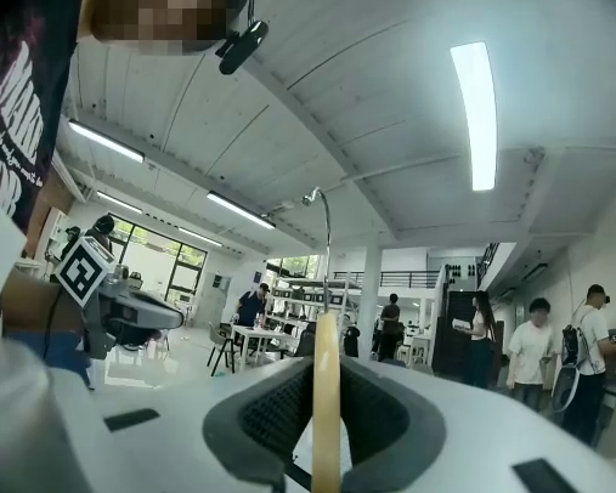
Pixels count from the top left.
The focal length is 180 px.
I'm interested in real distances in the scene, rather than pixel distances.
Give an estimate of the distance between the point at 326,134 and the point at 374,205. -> 3.6 feet.
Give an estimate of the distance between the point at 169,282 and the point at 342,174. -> 19.4 feet.
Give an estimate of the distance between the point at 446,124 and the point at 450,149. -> 0.9 feet.
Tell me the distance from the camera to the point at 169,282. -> 16.5 feet.
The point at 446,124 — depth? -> 3.7 feet.
